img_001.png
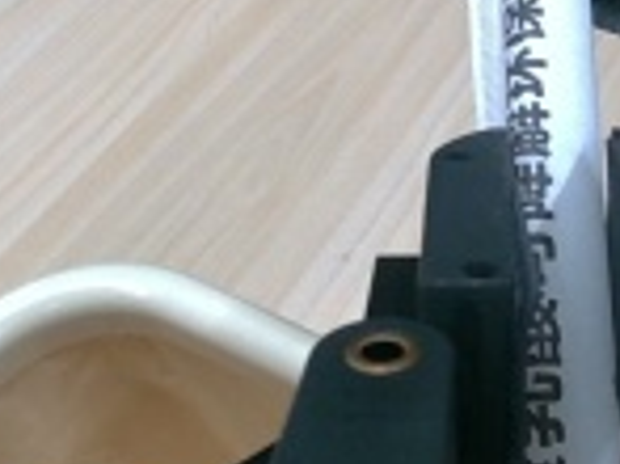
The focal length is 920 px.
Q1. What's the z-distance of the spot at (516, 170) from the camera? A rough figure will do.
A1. About 10 cm

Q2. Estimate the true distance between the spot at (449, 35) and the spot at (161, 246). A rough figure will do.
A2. About 15 cm

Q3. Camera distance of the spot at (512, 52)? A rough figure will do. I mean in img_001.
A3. About 10 cm

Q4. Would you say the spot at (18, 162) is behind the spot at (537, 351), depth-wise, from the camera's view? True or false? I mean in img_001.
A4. True

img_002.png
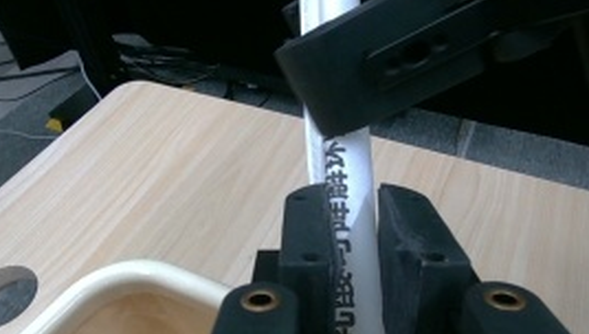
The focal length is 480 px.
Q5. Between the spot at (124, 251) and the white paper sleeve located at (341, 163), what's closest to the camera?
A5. The white paper sleeve located at (341, 163)

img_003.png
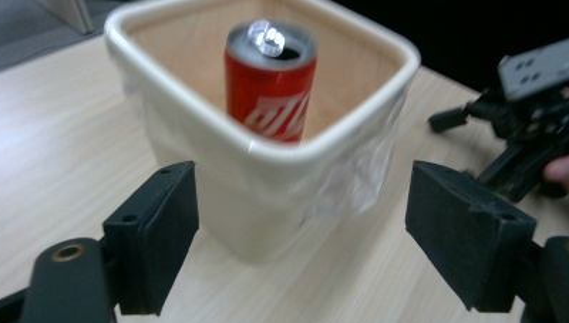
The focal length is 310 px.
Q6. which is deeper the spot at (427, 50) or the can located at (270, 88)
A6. The spot at (427, 50)

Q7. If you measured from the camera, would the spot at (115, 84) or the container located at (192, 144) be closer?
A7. The container located at (192, 144)

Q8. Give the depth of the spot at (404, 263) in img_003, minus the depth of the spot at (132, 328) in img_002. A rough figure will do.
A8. 10 cm

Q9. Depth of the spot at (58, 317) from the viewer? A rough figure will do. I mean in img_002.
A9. About 15 cm

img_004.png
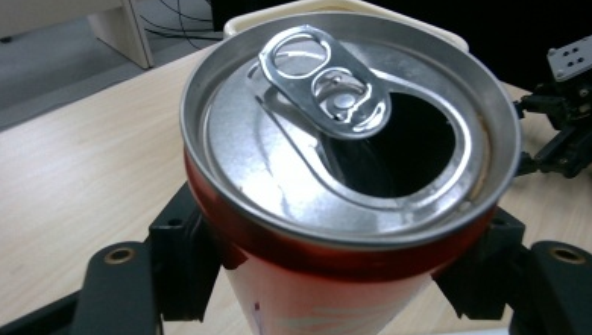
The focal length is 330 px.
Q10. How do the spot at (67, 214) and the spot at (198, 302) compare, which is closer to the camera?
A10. The spot at (198, 302)

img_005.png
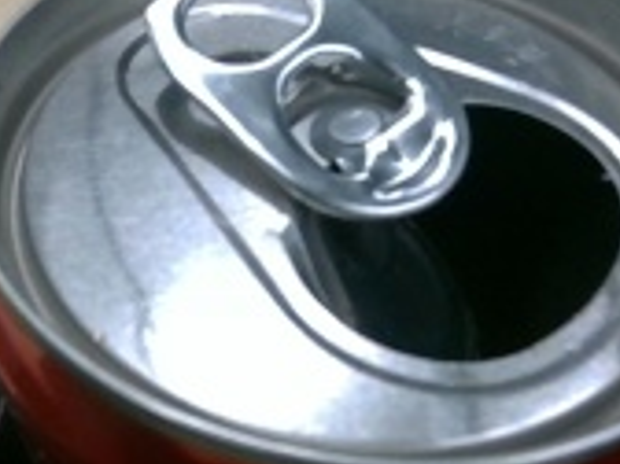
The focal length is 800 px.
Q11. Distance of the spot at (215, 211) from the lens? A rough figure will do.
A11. About 7 cm

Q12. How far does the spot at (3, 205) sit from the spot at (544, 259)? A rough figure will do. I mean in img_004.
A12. About 42 cm

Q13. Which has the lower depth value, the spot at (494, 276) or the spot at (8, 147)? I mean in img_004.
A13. The spot at (494, 276)

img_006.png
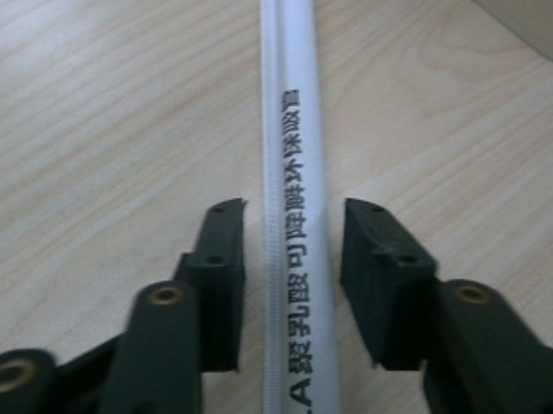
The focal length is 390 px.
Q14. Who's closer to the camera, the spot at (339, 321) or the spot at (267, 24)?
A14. The spot at (339, 321)

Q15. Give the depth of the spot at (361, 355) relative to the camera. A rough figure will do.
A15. About 10 cm

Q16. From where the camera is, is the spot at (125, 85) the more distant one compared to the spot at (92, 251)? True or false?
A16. True

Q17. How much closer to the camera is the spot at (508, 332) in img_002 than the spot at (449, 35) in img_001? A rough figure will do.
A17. 34 cm

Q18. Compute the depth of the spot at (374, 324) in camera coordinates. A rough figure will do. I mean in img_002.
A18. About 9 cm

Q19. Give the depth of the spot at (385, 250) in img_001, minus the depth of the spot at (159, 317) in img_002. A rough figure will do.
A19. 17 cm

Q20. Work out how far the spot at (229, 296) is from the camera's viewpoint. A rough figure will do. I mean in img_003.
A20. About 24 cm

